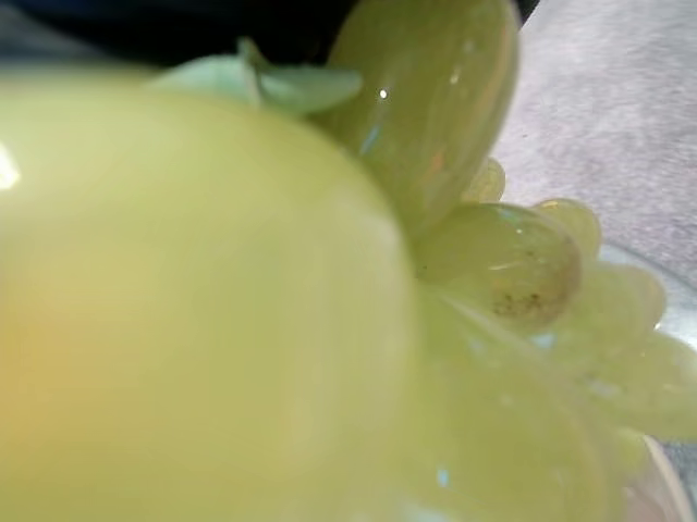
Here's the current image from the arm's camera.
Depth of the point at (491,442) from the viewer? (in millimetres) Roughly is fine. Leave out the unit.
Answer: 100
Tell me the distance between the point at (271,65) and the point at (114,252). (in millimetres) Roughly is fine. Leave out the unit.
Answer: 69
Please tell me the depth of the point at (210,287) as seen from the camera. (in millimetres) Roughly is fine. Leave out the unit.
Answer: 105
From the camera's point of view, how much farther is the point at (131,251) than the point at (271,65)? (in millimetres) Roughly is fine. Leave out the unit.
Answer: 33
Using depth, how far is the point at (282,455) from the point at (210,287)? (in millimetres) Roughly is fine. Leave out the unit.
Answer: 54
Please determine how far apart the point at (131,251) and the point at (208,296) are. (in millimetres) Roughly is fine. Leave out the unit.
Answer: 25
Distance of the point at (282,455) from the lens? (in millimetres) Roughly is fine. Leave out the unit.
Answer: 102
The point at (208,296) is how far from the camera? (in millimetres) Roughly is fine. Leave out the unit.
Answer: 104
